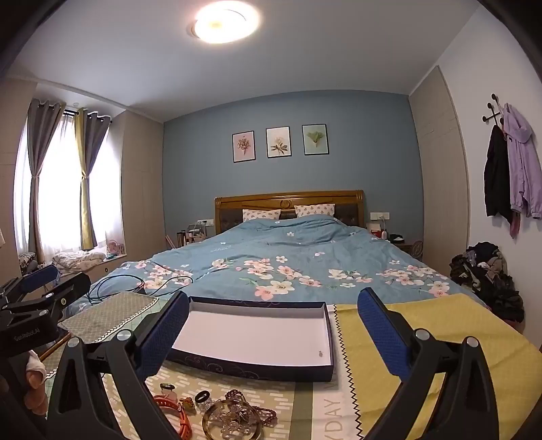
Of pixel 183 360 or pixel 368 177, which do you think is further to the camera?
pixel 368 177

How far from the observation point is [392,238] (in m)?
2.165

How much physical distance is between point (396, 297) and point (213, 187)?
2.515m

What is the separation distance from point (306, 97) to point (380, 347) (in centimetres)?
284.3

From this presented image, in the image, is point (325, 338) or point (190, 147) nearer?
point (325, 338)

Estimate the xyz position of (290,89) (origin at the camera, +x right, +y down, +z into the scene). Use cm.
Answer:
(23.9, -185.8, 219.1)

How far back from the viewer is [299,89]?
2.200m

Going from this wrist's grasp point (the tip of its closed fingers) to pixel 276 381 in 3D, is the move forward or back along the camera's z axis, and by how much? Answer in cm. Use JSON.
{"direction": "forward", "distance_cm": 9.4}

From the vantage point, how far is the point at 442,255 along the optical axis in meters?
1.681

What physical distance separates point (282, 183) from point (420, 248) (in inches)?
76.79

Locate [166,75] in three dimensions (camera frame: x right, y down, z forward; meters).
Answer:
(-1.128, -1.694, 1.520)

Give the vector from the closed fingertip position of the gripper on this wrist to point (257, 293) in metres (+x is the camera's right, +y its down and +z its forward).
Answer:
(-0.047, 0.149, 0.512)

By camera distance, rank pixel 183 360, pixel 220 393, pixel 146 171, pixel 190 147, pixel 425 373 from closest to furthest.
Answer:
pixel 425 373 < pixel 220 393 < pixel 183 360 < pixel 146 171 < pixel 190 147

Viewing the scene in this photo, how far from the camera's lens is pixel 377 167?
2.184 metres

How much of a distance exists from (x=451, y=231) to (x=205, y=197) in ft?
9.759

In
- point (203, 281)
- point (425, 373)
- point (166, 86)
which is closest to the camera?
point (425, 373)

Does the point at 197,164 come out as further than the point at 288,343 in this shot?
Yes

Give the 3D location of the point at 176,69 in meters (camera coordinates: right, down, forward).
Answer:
(-0.982, -1.695, 1.454)

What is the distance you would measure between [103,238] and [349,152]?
3.293 metres

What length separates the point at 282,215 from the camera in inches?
91.67

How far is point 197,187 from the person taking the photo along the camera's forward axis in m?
2.680

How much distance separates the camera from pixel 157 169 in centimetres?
264.6

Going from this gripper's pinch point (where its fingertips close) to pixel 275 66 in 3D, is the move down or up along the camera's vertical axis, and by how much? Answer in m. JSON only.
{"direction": "up", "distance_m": 1.823}

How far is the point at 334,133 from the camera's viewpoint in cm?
223.5

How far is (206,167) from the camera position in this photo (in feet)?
8.593

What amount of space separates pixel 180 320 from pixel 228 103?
120.07 inches

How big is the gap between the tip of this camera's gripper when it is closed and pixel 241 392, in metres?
0.177
